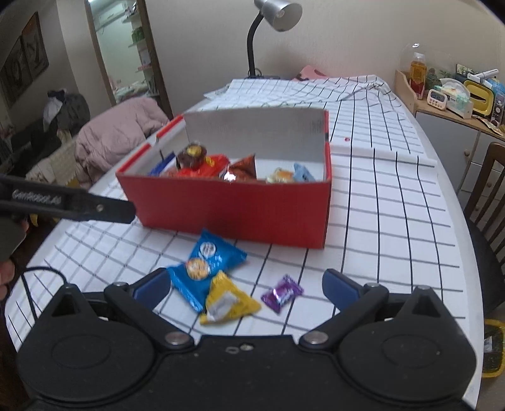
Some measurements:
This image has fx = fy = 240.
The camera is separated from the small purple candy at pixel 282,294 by 24.2 cm.
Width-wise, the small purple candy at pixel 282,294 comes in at 2.3 cm.
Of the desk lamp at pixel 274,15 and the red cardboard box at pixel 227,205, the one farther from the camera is the desk lamp.
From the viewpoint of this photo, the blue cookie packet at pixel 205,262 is 26.0 cm away.
